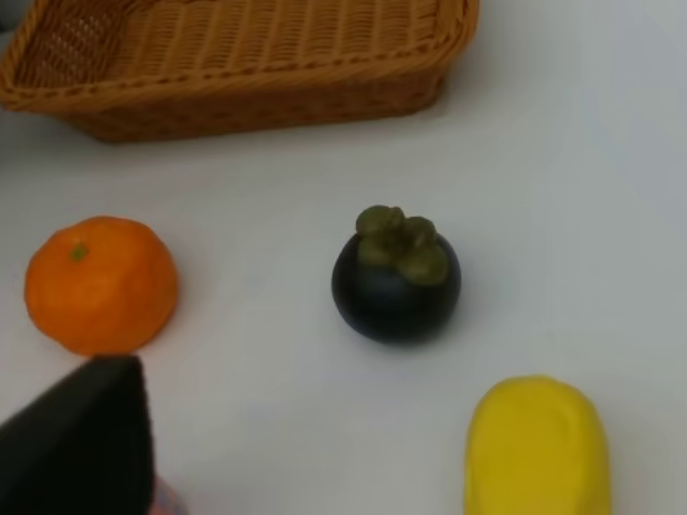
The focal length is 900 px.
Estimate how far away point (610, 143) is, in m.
0.521
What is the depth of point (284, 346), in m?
0.453
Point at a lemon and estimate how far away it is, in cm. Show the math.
Position in the image: (539, 448)
Opposite edges: (466, 445), (607, 445)
Apparent size = 607 − 466 = 141 px
True size ≈ 5.3 cm
Depth = focal length × true size / apparent size = 900 × 5.3 / 141 = 33.8 cm
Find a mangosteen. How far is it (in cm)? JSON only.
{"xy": [395, 278], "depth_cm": 41.0}
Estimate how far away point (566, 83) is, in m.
0.562
